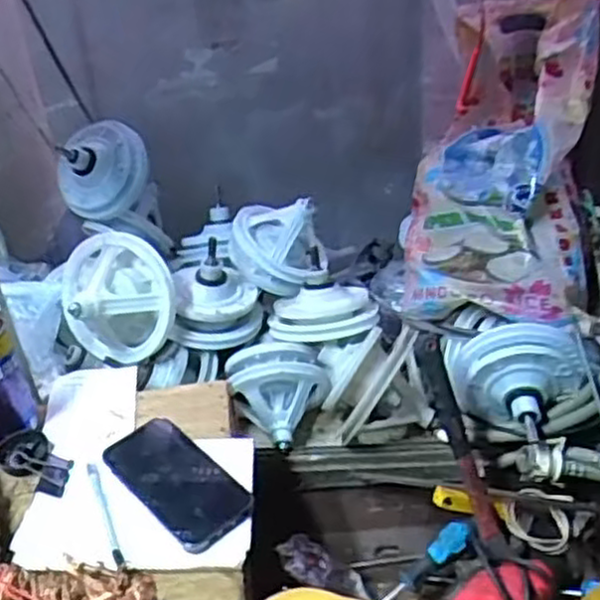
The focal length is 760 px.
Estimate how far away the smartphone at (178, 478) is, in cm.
73.8
